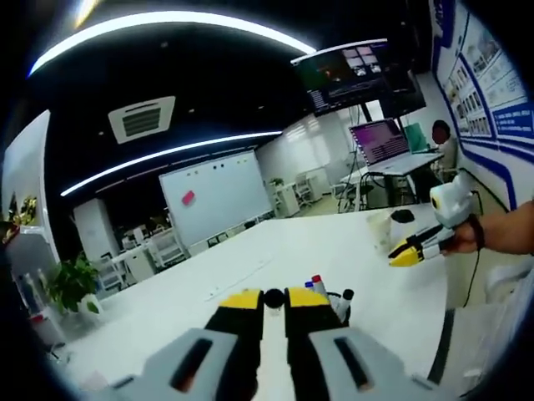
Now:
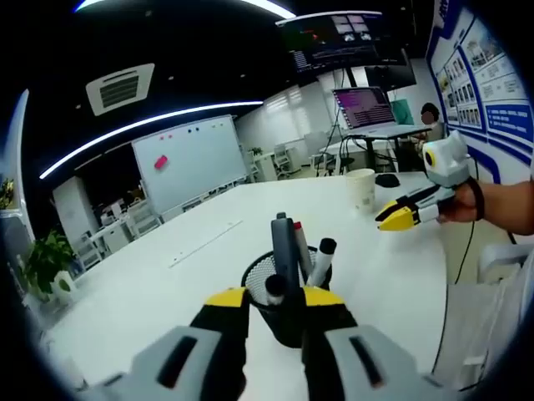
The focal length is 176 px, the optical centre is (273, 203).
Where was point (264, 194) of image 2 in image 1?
[290, 231]
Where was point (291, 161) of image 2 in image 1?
[312, 190]
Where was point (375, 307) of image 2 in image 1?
[383, 333]
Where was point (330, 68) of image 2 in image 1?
[346, 105]
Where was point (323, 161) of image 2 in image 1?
[343, 191]
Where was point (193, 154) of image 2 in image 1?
[219, 190]
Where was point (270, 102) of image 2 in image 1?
[289, 131]
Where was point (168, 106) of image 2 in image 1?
[190, 137]
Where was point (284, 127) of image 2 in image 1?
[304, 155]
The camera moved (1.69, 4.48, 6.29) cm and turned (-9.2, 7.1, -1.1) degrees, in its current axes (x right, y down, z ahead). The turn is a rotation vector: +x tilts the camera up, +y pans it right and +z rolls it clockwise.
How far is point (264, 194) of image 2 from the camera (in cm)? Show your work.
Same point in image 1: (290, 231)
Lens distortion: small
Without the rotation = (290, 231) rotated by (9.2, -7.1, 1.1) degrees = (268, 203)
Parallax in y = 203 - 194 = 9 px, too small to triangulate
Depth by eye ≈ 83.7 cm
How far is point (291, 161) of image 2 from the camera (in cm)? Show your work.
Same point in image 1: (312, 190)
Lens distortion: small
Without the rotation = (312, 190) rotated by (9.2, -7.1, 1.1) degrees = (291, 162)
Parallax in y = 162 - 161 = 1 px, too small to triangulate
Depth by eye ≈ 501.0 cm
